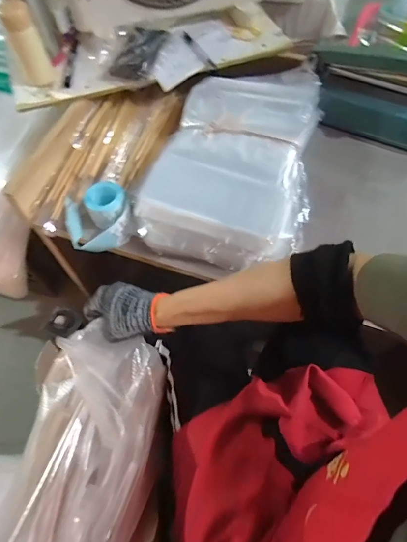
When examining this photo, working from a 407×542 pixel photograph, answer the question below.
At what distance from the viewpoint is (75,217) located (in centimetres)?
56.4

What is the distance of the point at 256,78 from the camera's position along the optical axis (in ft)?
2.20

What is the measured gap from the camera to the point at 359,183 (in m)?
0.63

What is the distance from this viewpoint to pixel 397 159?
674mm

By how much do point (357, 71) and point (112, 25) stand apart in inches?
18.41

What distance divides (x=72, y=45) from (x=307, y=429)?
803mm

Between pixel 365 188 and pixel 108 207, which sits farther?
pixel 365 188

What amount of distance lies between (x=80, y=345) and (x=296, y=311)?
0.861 feet

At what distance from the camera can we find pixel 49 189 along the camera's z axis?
613mm

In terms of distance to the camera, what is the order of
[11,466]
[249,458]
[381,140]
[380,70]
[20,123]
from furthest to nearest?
[11,466]
[20,123]
[381,140]
[380,70]
[249,458]

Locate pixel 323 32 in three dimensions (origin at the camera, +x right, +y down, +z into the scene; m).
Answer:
(0.325, -0.648, 0.936)

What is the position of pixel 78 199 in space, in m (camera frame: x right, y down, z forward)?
(-0.222, -0.129, 0.627)

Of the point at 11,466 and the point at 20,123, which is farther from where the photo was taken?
the point at 11,466

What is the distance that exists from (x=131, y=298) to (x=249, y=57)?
551mm

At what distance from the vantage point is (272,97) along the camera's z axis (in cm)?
61.7

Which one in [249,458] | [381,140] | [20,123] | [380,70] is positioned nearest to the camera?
[249,458]

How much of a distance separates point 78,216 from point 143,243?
0.399 feet

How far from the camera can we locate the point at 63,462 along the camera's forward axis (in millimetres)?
399

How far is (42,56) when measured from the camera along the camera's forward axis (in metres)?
0.63

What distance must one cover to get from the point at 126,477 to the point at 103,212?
14.42 inches

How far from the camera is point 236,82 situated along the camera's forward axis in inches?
25.87

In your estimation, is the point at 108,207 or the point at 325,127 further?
the point at 325,127

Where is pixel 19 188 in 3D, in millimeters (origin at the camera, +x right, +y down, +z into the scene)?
(-316, -142, 607)
